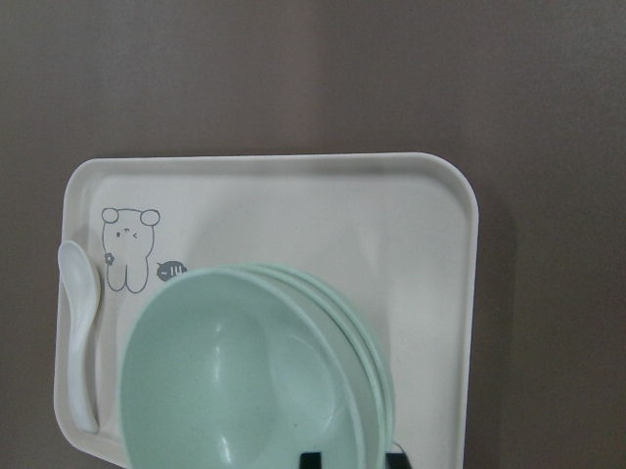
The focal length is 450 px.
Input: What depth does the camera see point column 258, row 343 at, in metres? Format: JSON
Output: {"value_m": 0.246}
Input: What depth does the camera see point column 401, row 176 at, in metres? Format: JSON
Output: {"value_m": 0.249}
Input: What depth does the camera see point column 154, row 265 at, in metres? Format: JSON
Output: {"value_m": 0.326}
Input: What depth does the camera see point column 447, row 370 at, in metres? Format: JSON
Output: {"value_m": 0.237}
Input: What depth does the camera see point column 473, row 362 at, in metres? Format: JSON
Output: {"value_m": 0.234}
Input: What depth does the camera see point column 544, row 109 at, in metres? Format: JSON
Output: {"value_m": 0.222}
